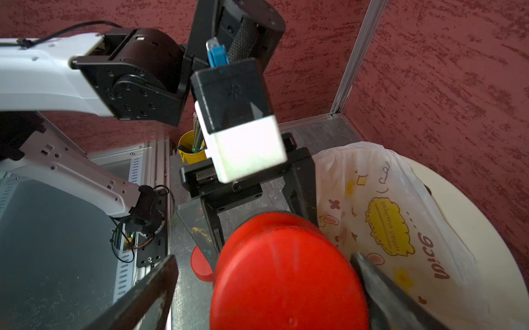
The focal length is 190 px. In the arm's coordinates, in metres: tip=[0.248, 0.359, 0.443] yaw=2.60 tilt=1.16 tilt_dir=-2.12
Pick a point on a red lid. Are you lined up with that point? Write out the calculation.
Red lid: pixel (287, 283)
Spot straight below the gripper: (262, 267)
Error right in the picture ≈ 0.009 m
Error up in the picture ≈ -0.010 m
Picture right, in the arm's axes = (cos(yaw), sin(yaw)) = (cos(2.60), sin(2.60)) = (-0.857, 0.516)
Picture up, in the arm's axes = (-sin(yaw), cos(yaw)) = (-0.516, -0.857)
Move = error right · picture right + error up · picture up = 0.009 · (-0.857, 0.516) + (-0.010) · (-0.516, -0.857) = (-0.003, 0.013) m
Goal = tip + move = (0.248, 0.359) + (-0.003, 0.013) = (0.245, 0.372) m
Distance to move = √((-0.003)² + 0.013²) = 0.013 m
Lined up (within 0.02 m)? 0.013 < 0.02, so yes
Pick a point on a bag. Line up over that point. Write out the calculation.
Bag: pixel (379, 214)
Spot straight below the gripper: (262, 267)
Error right in the picture ≈ 0.214 m
Error up in the picture ≈ 0.126 m
Picture right, in the arm's axes = (cos(yaw), sin(yaw)) = (cos(2.60), sin(2.60)) = (-0.857, 0.516)
Picture up, in the arm's axes = (-sin(yaw), cos(yaw)) = (-0.516, -0.857)
Move = error right · picture right + error up · picture up = 0.214 · (-0.857, 0.516) + 0.126 · (-0.516, -0.857) = (-0.248, 0.002) m
Goal = tip + move = (0.248, 0.359) + (-0.248, 0.002) = (0.000, 0.361) m
Distance to move = √((-0.248)² + 0.002²) = 0.248 m
Lined up before moving (within 0.02 m)? 0.248 ≥ 0.02, so no
